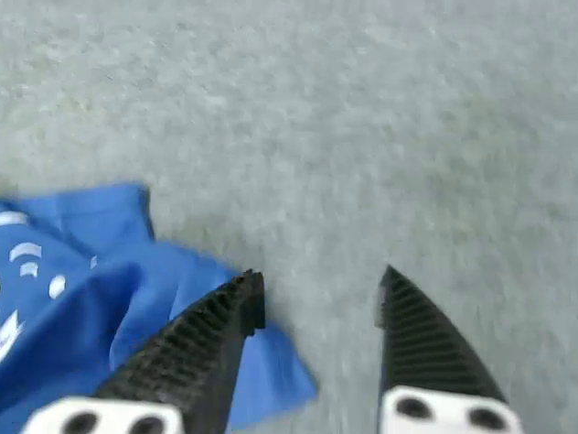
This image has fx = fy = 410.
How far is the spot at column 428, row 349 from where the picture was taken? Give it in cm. around 9.3 cm
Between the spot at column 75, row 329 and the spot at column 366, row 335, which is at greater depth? the spot at column 366, row 335
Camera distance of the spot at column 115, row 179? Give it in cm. around 30.0 cm
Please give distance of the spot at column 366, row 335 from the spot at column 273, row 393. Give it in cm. around 7.2 cm
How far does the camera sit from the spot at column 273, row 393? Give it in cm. around 25.8 cm
